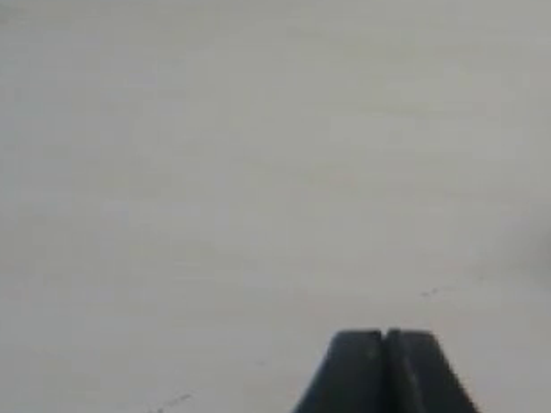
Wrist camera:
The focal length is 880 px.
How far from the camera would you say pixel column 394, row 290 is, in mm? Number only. 379
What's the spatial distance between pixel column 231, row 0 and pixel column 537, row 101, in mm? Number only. 230
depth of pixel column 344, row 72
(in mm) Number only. 529
